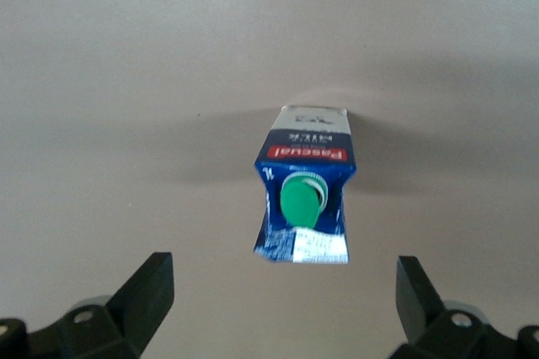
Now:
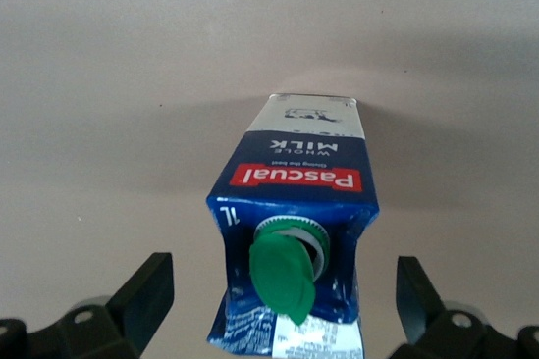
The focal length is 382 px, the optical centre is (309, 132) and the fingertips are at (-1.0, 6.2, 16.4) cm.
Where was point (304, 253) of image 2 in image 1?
[313, 192]
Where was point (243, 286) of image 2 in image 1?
[276, 216]
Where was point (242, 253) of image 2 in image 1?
[275, 195]
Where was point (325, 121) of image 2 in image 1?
[324, 123]
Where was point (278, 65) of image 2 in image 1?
[288, 84]
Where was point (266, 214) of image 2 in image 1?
[290, 172]
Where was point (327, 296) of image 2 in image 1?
[326, 221]
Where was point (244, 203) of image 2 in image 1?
[277, 166]
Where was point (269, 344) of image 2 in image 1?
[291, 253]
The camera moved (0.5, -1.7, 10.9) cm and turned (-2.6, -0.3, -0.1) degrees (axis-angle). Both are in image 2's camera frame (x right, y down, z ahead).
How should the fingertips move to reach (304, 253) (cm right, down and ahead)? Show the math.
Same point in image 1: (313, 192)
Lens distortion: small
With the camera's turn undone = (313, 192) rotated by (2.6, 0.3, 0.1) degrees = (315, 174)
Shift in y = 174 − 253 = -79 px
Pixels from centre = 174 − 132 = 42 px
Depth = (focal length × move down − pixels from centre × move ahead) / shift = (382 × (-1.7) − 42 × 10.9) / (-79) = (-649.4 − 457.8) / (-79) = -1107.2 / (-79) = 14.0 cm
Right of the camera = (x − centre x) × depth / focal length = (304 − 309) × 14.0 / 382 = -0.2 cm
Down from the camera = (y − centre y) × depth / focal length = (253 − 132) × 14.0 / 382 = 4.4 cm
Offset = (right, down, depth) − fingertips = (-0.2, 4.4, 14.0) − (-1.0, 6.2, 16.4) = (0.8, -1.8, -2.4) cm
If I closed now, would that point be between the fingertips? no
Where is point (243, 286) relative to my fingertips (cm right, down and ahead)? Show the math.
Same point in image 1: (276, 216)
Lens distortion: small
With the camera's turn undone = (276, 216) rotated by (2.6, 0.3, 0.1) degrees = (278, 198)
Shift in y = 198 − 286 = -88 px
Pixels from centre = 198 − 132 = 66 px
Depth = (focal length × move down − pixels from centre × move ahead) / shift = (382 × (-1.7) − 66 × 10.9) / (-88) = (-649.4 − 719.4) / (-88) = -1368.8 / (-88) = 15.6 cm
Right of the camera = (x − centre x) × depth / focal length = (243 − 309) × 15.6 / 382 = -2.7 cm
Down from the camera = (y − centre y) × depth / focal length = (286 − 132) × 15.6 / 382 = 6.3 cm
Offset = (right, down, depth) − fingertips = (-2.7, 6.3, 15.6) − (-1.0, 6.2, 16.4) = (-1.7, 0.1, -0.8) cm
If I closed now, would that point be between the fingertips? yes
